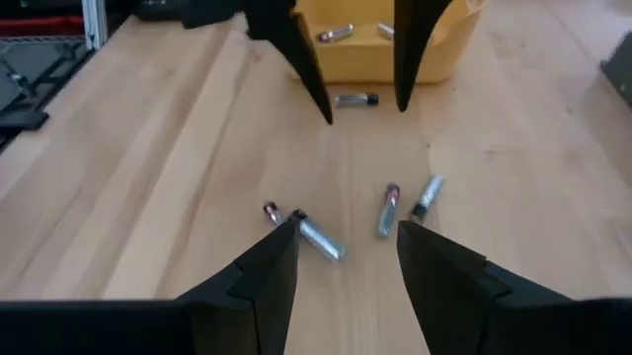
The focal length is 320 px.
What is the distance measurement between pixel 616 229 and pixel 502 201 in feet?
0.233

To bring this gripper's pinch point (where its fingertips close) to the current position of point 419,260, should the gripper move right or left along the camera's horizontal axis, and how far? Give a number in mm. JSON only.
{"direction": "right", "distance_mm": 17}

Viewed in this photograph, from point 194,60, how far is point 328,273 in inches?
12.67

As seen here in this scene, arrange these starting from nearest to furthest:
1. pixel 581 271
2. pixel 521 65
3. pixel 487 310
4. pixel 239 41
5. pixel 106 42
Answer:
1. pixel 487 310
2. pixel 581 271
3. pixel 521 65
4. pixel 239 41
5. pixel 106 42

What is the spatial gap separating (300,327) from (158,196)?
0.161m

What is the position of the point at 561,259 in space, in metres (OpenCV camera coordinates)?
(0.157, 0.052, 0.204)

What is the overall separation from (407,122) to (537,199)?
12.1cm

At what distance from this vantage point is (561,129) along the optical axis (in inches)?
10.73

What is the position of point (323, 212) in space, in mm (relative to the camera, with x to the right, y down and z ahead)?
(4, 25, 242)

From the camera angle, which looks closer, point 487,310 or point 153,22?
point 487,310

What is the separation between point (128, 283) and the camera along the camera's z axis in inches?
8.67

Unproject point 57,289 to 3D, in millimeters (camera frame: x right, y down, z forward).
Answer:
(-182, 77, 222)

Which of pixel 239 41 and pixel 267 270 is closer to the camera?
pixel 267 270

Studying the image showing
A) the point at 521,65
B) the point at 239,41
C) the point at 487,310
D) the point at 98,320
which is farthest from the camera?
the point at 239,41

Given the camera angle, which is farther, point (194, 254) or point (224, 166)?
point (224, 166)

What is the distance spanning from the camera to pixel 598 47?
0.340 meters

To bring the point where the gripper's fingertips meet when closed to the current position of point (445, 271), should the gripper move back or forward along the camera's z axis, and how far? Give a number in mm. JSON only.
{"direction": "back", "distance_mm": 35}

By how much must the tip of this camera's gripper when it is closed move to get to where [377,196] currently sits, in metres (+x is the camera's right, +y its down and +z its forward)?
(0.035, -0.006, 0.138)

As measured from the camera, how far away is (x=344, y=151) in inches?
10.97

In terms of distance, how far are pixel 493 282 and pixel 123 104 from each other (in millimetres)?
396

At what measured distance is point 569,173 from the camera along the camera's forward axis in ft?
0.804

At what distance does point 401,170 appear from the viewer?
26.1 centimetres

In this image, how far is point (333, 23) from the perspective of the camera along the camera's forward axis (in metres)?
0.398

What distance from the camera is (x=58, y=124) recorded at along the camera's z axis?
1.115ft

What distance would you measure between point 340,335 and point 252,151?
0.561ft

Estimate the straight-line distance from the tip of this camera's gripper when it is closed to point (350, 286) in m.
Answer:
0.110

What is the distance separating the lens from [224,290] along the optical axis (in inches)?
2.40
